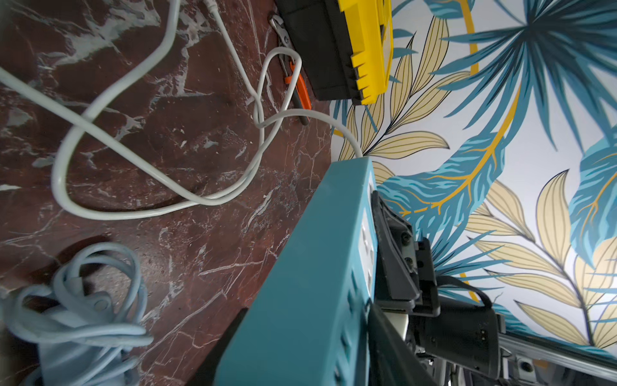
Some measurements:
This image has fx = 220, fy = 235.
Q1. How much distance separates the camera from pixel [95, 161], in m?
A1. Approximately 0.200 m.

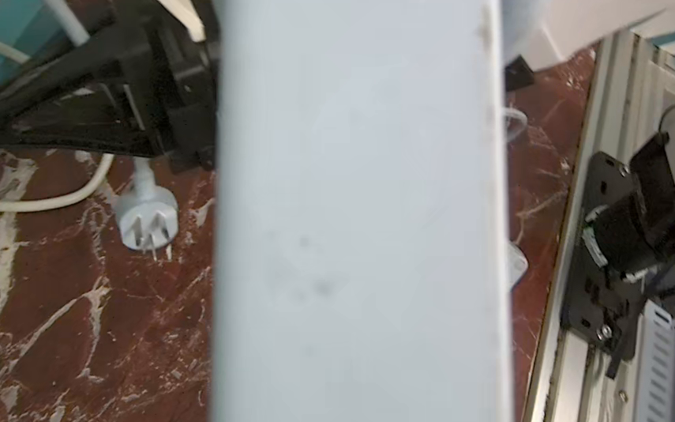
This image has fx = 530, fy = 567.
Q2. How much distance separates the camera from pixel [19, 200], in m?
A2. Approximately 0.407 m.

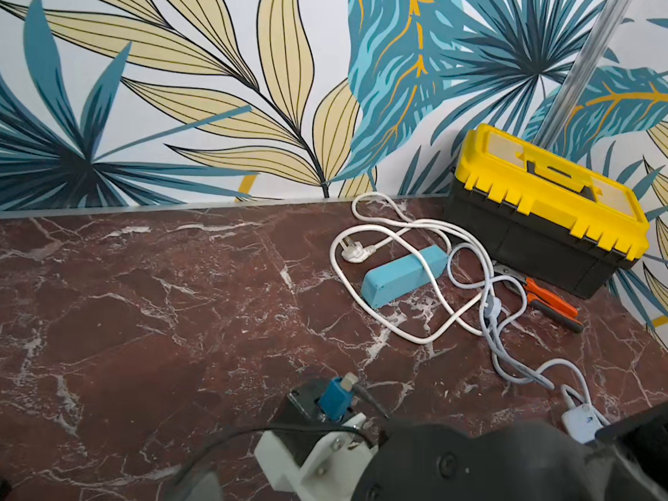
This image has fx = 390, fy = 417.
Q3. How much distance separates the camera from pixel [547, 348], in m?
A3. Approximately 0.582 m.

